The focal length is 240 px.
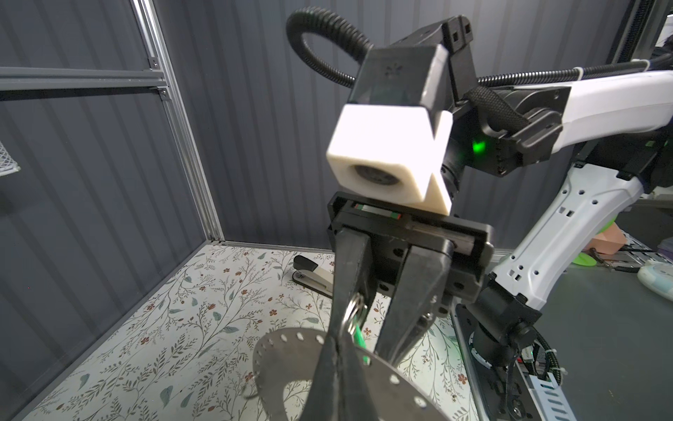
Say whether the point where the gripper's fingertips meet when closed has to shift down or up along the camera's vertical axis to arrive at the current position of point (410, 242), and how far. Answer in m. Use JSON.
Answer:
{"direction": "up", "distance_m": 0.035}

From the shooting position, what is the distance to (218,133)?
0.67m

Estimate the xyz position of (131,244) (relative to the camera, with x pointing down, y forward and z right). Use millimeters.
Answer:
(75, 567, -493)

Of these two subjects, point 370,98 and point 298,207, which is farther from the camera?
point 298,207

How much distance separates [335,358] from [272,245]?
77.3 cm

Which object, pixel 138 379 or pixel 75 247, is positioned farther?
pixel 75 247

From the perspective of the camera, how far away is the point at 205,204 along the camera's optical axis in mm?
764

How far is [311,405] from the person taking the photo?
6.2cm

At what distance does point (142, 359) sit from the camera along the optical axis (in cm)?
44.7

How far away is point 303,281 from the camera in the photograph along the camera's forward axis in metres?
0.59

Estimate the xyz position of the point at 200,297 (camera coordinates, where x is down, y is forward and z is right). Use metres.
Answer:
(0.197, 0.573, -0.330)

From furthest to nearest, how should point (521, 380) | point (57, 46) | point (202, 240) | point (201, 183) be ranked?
point (202, 240) > point (201, 183) > point (57, 46) > point (521, 380)

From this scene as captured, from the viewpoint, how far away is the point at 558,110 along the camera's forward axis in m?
0.19

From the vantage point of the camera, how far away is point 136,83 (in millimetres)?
538

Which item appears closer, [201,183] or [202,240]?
[201,183]

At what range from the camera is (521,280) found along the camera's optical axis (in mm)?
333

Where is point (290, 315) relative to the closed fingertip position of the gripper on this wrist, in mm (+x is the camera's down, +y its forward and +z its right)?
(164, 424, -102)

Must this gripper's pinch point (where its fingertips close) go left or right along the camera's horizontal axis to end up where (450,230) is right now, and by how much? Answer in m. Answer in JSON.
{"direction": "right", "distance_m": 0.066}

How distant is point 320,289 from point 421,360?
0.823 ft

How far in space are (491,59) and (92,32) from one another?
2.645 feet

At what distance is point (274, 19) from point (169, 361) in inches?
27.19

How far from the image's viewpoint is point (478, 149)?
196 millimetres

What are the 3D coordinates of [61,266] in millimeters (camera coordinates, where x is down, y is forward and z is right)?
(98, 443, -517)

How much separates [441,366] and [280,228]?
1.818 feet

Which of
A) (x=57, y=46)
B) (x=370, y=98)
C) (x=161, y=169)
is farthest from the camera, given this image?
(x=161, y=169)

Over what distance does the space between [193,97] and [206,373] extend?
618 millimetres

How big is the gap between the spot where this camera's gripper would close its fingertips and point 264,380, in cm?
5.9
